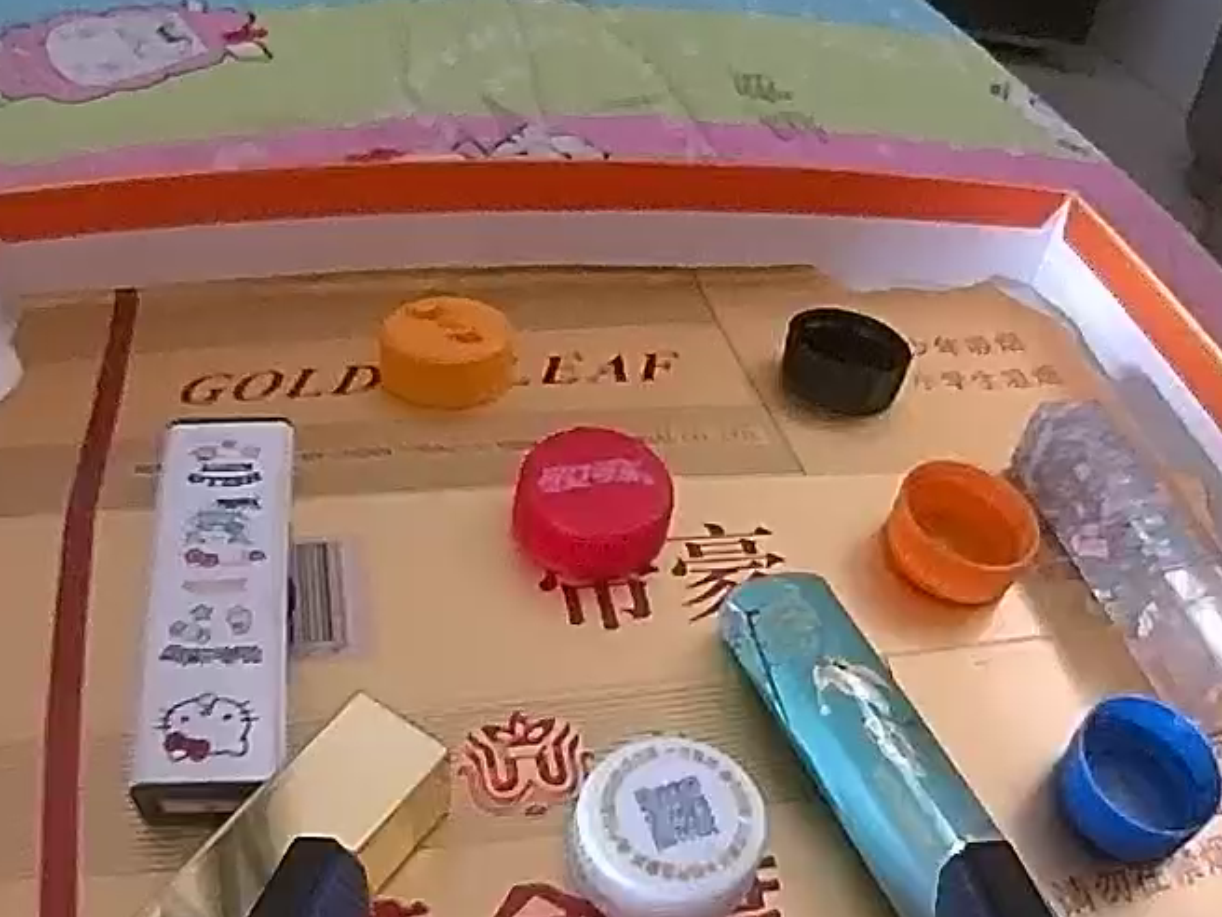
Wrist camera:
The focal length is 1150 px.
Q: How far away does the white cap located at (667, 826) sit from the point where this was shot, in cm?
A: About 16.9 centimetres from the camera.
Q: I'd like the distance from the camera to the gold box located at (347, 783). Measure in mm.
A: The depth is 159 millimetres.
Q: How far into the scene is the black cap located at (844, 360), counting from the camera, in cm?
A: It's 27.9 centimetres away.
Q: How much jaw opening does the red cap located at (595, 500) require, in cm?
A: 2.9 centimetres wide.
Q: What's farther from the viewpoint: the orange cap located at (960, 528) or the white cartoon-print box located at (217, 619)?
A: The orange cap is farther.
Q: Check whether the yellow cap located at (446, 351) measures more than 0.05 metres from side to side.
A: no
